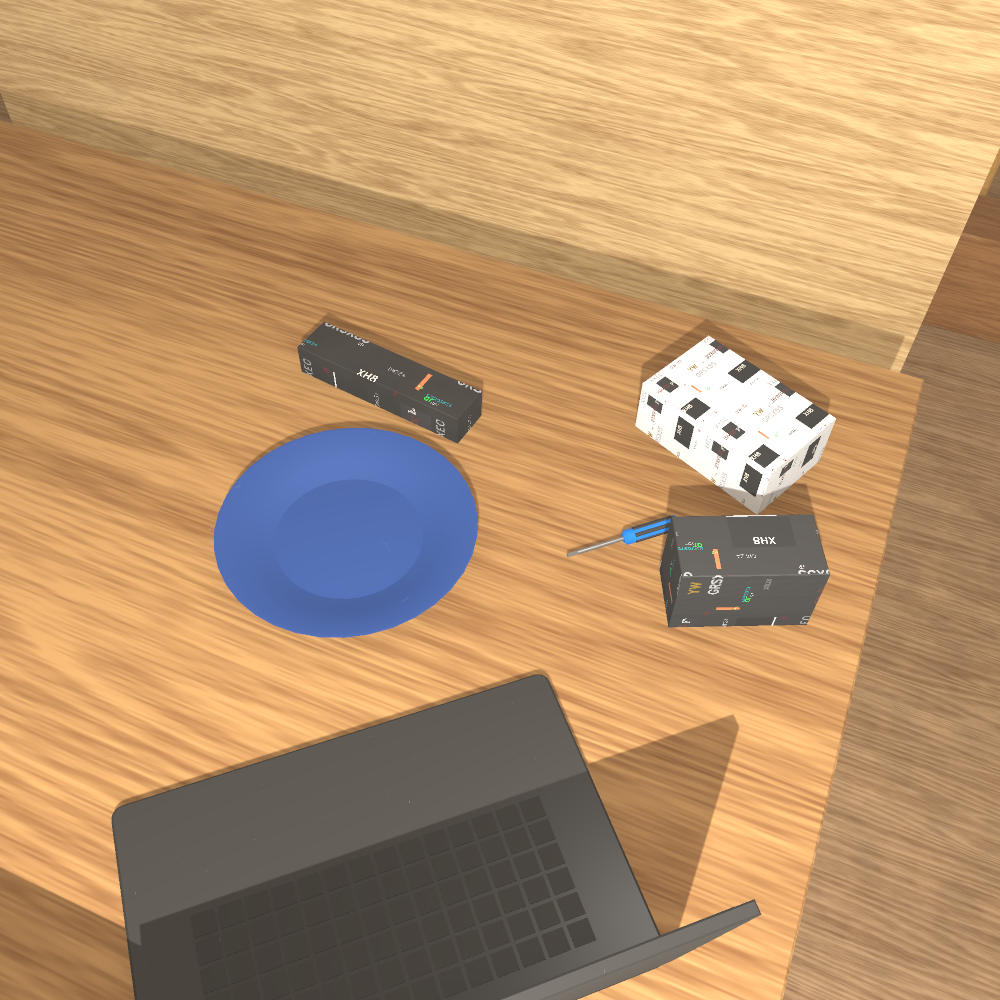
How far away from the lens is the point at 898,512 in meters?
1.844

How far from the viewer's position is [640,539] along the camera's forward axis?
93.9 centimetres

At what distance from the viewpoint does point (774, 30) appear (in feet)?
3.967

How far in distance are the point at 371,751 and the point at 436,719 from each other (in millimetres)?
57

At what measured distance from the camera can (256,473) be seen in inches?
38.03

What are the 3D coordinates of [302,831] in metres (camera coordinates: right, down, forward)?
(-0.146, 0.246, 0.762)

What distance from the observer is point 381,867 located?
2.446ft

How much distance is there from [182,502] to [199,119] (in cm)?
95.6

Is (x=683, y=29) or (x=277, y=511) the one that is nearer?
(x=277, y=511)

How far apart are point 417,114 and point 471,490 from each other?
758 millimetres

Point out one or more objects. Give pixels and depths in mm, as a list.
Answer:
- box (742,570): 834 mm

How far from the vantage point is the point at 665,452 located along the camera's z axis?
1.017 meters

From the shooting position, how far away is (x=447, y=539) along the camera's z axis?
93.1cm

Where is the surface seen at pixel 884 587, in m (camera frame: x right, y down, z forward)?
(0.652, 0.148, 1.743)

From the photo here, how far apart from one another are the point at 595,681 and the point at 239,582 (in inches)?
12.50

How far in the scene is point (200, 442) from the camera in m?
1.015

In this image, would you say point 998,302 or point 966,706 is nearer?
point 966,706

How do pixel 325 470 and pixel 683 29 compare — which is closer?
pixel 325 470
